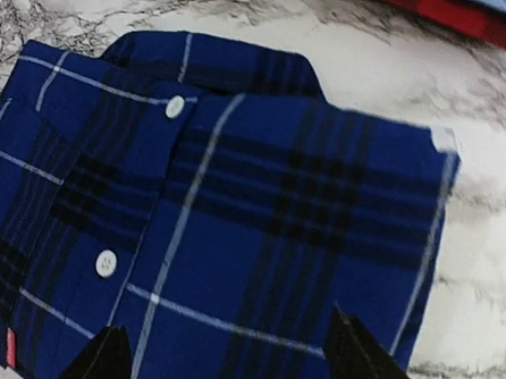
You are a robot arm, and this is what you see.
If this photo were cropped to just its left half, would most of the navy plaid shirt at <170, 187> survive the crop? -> Yes.
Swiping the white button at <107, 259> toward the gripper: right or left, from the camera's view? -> Right.
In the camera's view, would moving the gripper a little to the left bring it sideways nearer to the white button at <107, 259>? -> Yes.
